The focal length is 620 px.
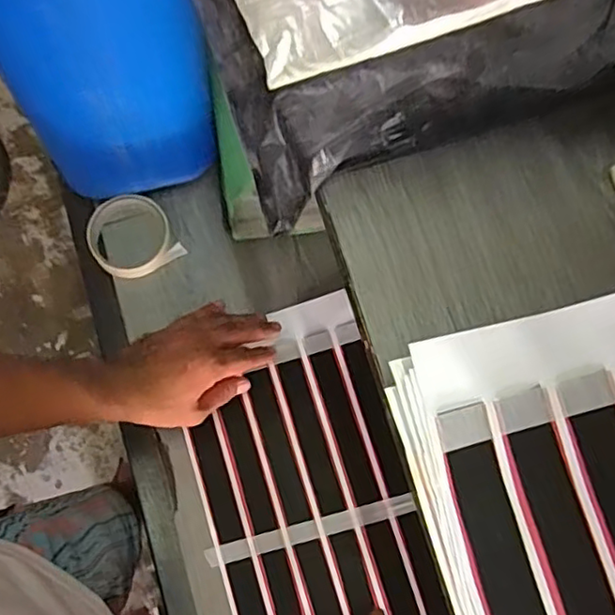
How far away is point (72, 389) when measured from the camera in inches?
18.61

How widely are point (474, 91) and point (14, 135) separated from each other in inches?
64.42

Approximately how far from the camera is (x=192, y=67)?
0.582m

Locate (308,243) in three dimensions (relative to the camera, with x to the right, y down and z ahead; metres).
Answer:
(-0.002, -0.059, 0.684)

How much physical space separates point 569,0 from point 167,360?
36.5cm

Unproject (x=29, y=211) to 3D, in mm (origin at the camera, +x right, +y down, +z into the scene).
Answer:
(-704, -226, 1594)

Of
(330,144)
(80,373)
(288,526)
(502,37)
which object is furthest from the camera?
(288,526)

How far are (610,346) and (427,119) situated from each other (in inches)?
6.24

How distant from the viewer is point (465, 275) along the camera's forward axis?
36.9cm

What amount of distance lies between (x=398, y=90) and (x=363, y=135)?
0.166 feet

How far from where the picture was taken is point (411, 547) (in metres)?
0.579

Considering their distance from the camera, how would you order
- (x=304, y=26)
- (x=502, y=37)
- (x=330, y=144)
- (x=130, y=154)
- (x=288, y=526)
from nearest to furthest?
1. (x=304, y=26)
2. (x=502, y=37)
3. (x=330, y=144)
4. (x=288, y=526)
5. (x=130, y=154)

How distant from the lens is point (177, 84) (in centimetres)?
59.1

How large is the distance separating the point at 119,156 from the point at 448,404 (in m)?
0.466

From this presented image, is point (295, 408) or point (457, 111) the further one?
point (295, 408)

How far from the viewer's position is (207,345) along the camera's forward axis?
0.554m

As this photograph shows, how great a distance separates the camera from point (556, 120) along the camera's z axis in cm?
41.4

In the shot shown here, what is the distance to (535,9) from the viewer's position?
1.058ft

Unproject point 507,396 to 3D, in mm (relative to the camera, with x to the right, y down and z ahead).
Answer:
(99, 47, 316)

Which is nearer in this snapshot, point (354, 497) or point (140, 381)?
point (140, 381)

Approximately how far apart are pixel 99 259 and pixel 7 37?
225 mm

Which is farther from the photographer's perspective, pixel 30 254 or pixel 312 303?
pixel 30 254

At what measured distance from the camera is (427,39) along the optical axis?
0.310m
